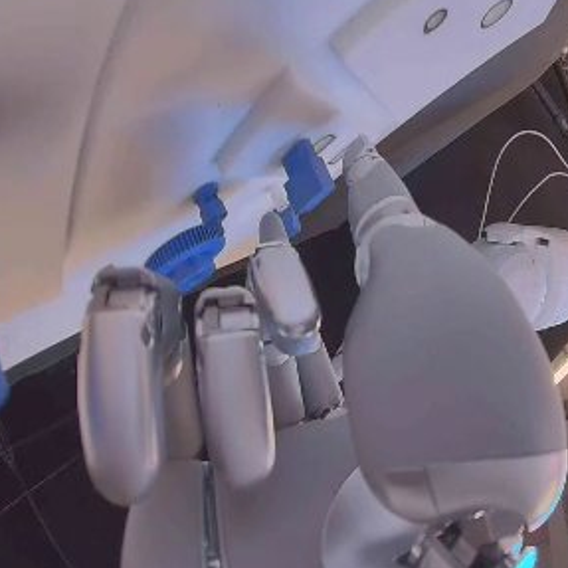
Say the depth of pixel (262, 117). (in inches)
4.0in
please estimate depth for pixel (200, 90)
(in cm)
7.6cm
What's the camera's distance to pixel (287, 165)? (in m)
0.136m
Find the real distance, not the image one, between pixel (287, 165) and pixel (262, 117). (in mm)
37mm
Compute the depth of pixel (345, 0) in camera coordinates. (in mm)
66mm
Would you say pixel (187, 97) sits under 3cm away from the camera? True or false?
False
